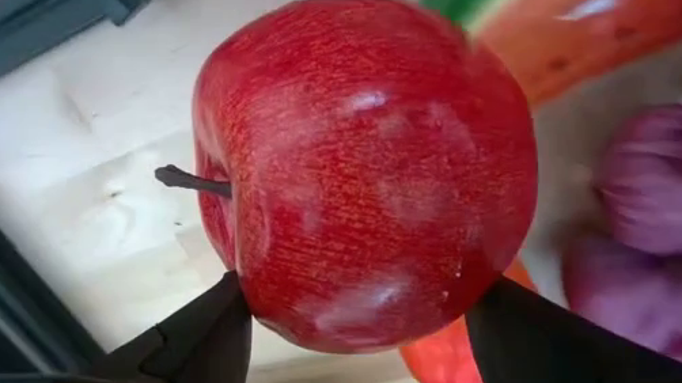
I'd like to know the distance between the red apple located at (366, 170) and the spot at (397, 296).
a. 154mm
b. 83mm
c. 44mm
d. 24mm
d
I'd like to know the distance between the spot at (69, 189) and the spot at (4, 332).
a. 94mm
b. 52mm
a
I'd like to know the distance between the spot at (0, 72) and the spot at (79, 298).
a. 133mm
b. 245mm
a
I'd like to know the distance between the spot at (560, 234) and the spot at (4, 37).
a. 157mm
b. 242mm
b
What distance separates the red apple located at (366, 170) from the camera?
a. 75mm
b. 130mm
a
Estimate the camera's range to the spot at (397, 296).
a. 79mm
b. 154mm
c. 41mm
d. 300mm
a
